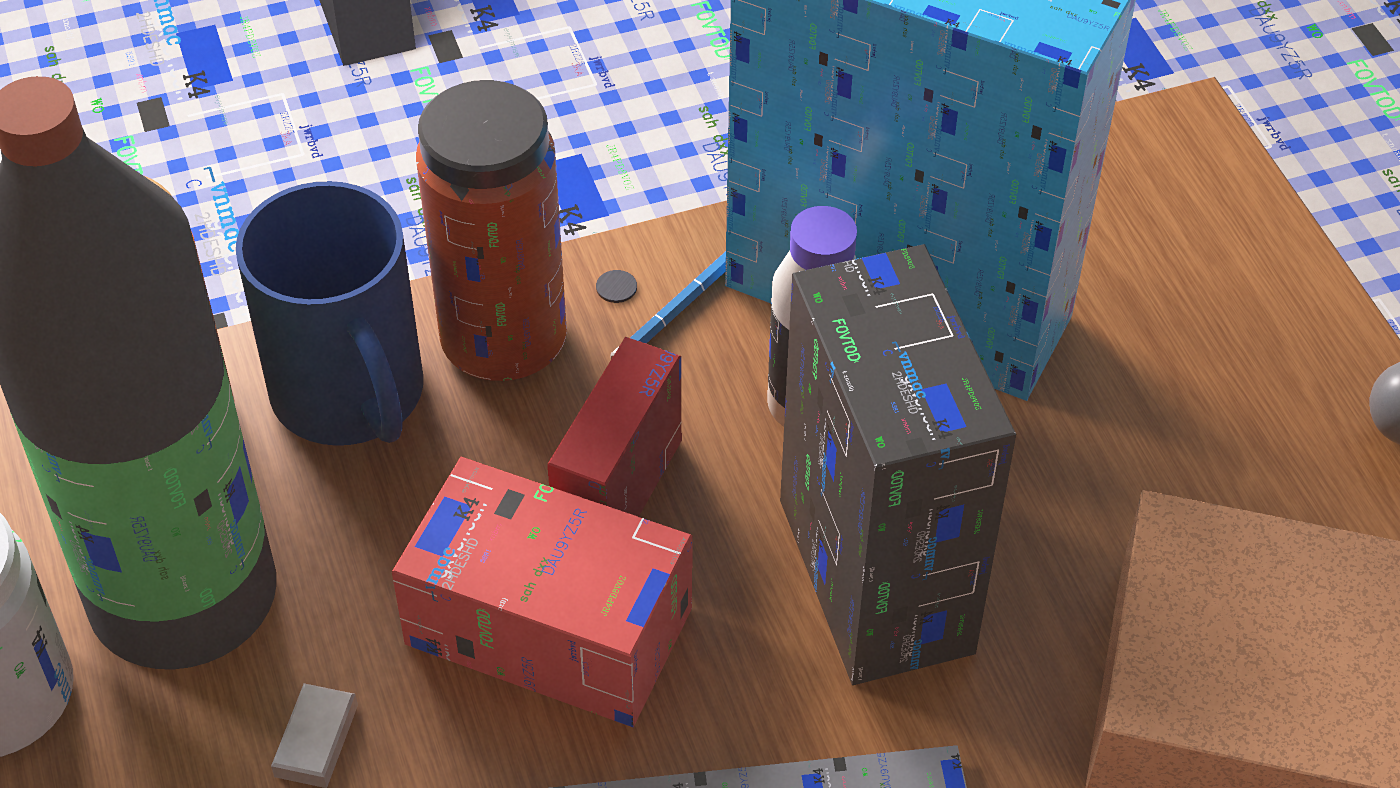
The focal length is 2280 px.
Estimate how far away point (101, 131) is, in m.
2.496
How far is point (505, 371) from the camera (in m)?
1.128
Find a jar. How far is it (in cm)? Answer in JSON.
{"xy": [492, 228], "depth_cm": 104.7}
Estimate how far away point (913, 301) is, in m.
0.956
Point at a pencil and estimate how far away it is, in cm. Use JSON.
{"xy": [680, 301], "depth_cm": 116.3}
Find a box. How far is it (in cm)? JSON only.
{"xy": [545, 590], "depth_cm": 99.1}
